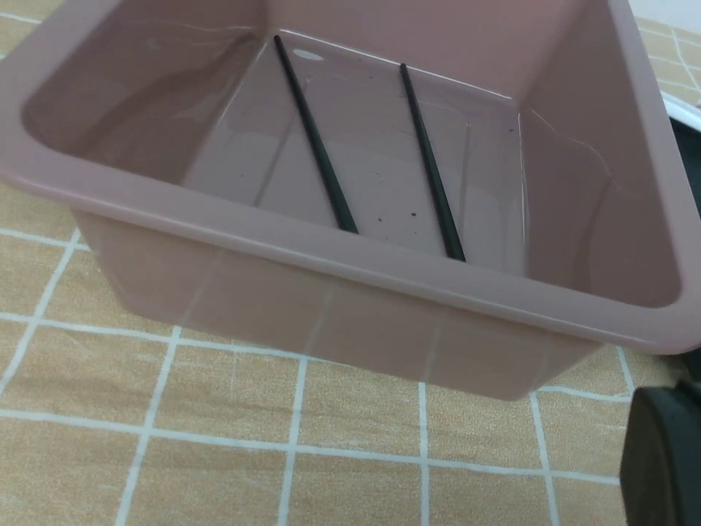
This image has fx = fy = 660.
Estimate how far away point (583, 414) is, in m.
0.275
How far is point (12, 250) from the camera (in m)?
0.253
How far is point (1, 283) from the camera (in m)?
0.242
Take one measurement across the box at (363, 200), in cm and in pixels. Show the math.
True size ~ 20.3 cm
Edge pixels: (55, 200), (693, 200)
Size in the image = 693 - 55 = 638 px
